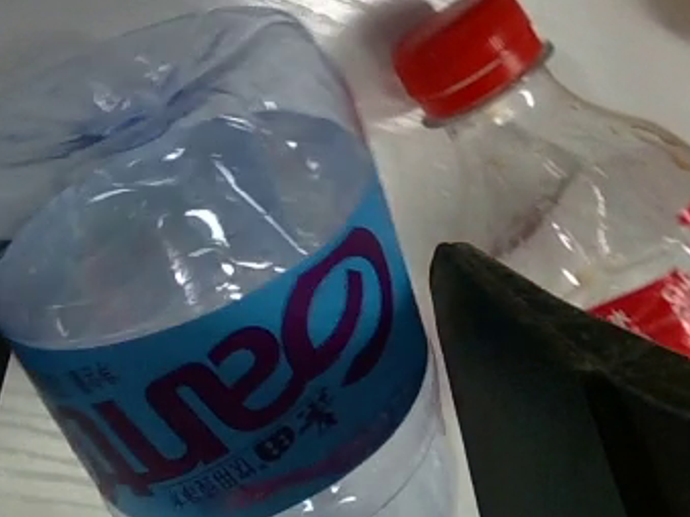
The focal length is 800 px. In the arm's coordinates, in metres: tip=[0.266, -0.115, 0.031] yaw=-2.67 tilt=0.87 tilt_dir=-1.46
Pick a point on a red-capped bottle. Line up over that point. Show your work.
Red-capped bottle: at (595, 200)
Going straight down, the gripper lands at: (223, 257)
Offset right in the picture ≈ 0.073 m
Offset up in the picture ≈ 0.009 m
Picture right, in the arm's axes = (cos(yaw), sin(yaw)) = (cos(-2.67), sin(-2.67)) = (-0.891, -0.454)
Picture up, in the arm's axes = (-sin(yaw), cos(yaw)) = (0.454, -0.891)
Move = offset right × picture right + offset up × picture up = 0.073 × (-0.891, -0.454) + 0.009 × (0.454, -0.891) = (-0.061, -0.041) m
New position = tip + move = (0.266, -0.115) + (-0.061, -0.041) = (0.205, -0.156) m
Distance to move = √((-0.061)² + (-0.041)²) = 0.073 m
Already lined up (within 0.02 m)? 0.073 ≥ 0.02, so no
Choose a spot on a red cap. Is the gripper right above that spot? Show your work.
Red cap: at (477, 45)
Going straight down, the gripper lands at: (223, 257)
Offset right in the picture ≈ 0.053 m
Offset up in the picture ≈ 0.039 m
Picture right, in the arm's axes = (cos(yaw), sin(yaw)) = (cos(-2.67), sin(-2.67)) = (-0.891, -0.454)
Picture up, in the arm's axes = (-sin(yaw), cos(yaw)) = (0.454, -0.891)
Move = offset right × picture right + offset up × picture up = 0.053 × (-0.891, -0.454) + 0.039 × (0.454, -0.891) = (-0.030, -0.059) m
New position = tip + move = (0.266, -0.115) + (-0.030, -0.059) = (0.236, -0.174) m
Distance to move = √((-0.030)² + (-0.059)²) = 0.066 m
Lined up (within 0.02 m)? 0.066 ≥ 0.02, so no
